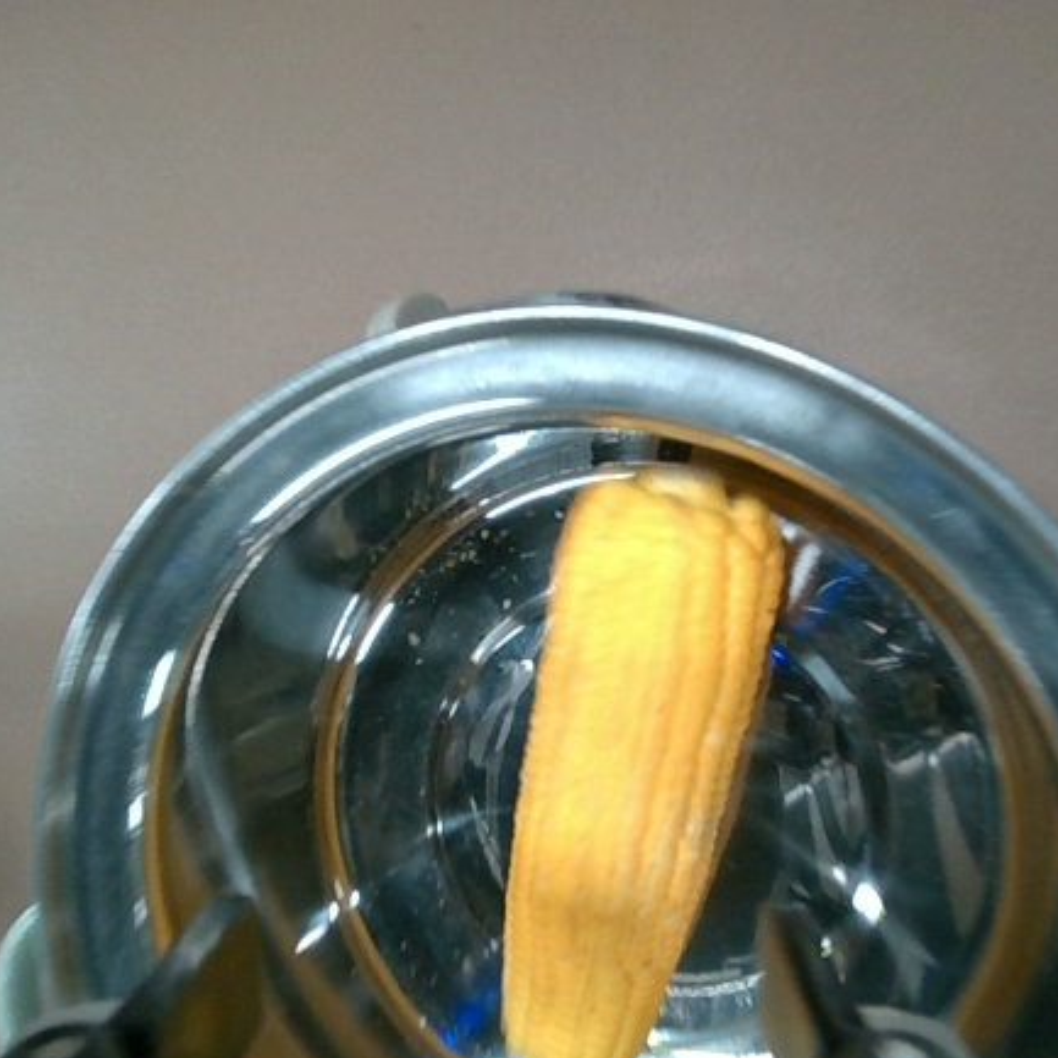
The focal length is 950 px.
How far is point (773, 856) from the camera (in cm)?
28.4
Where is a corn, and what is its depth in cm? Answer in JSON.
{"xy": [668, 568], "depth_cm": 19.6}
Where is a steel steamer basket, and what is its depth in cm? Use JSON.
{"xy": [990, 792], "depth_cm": 25.0}
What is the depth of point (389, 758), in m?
0.27
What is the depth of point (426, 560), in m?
0.24
